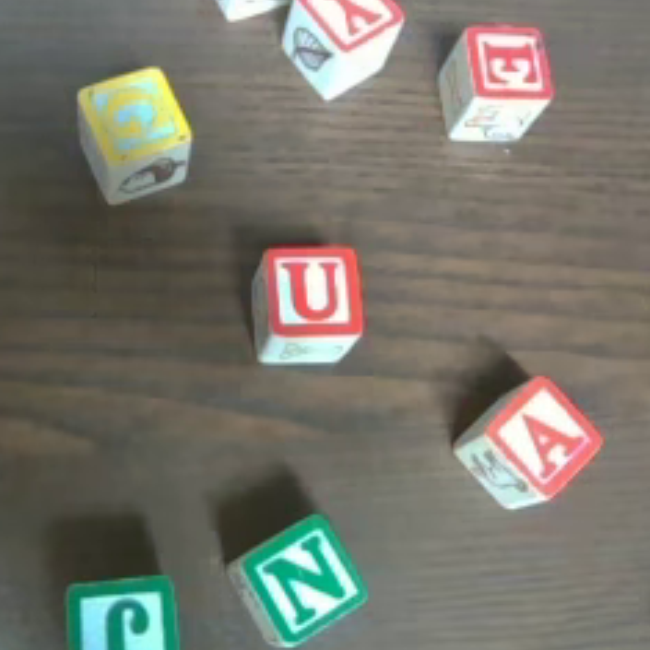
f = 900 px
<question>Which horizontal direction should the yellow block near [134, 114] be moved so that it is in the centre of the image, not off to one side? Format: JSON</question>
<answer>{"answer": "right"}</answer>
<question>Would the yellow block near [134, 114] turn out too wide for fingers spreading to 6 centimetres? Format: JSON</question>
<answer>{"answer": false}</answer>
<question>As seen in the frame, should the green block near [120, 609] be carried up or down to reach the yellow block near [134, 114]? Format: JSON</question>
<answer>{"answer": "up"}</answer>
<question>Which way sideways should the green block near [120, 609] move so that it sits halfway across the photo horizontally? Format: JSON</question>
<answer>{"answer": "right"}</answer>
